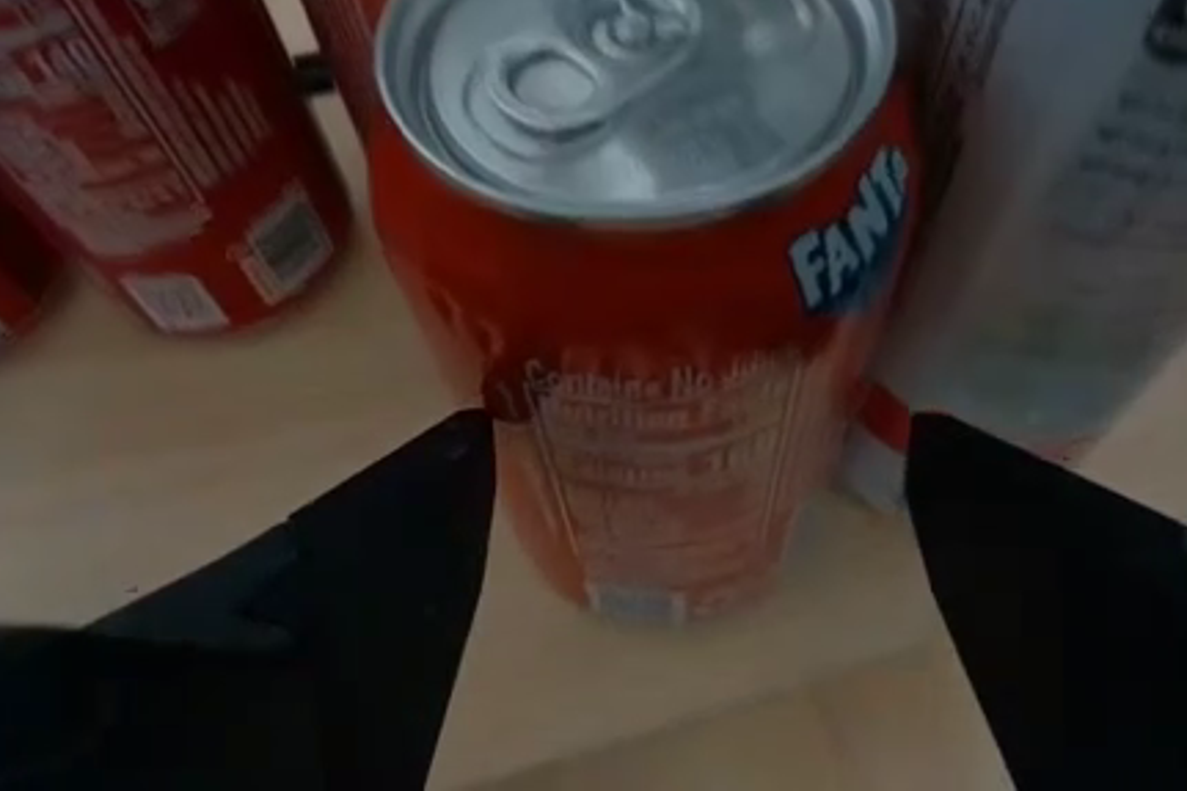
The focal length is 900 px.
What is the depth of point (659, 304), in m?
0.087
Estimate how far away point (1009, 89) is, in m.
0.094
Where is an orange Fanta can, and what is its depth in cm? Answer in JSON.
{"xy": [637, 238], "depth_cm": 8.4}
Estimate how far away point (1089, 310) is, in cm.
11.4
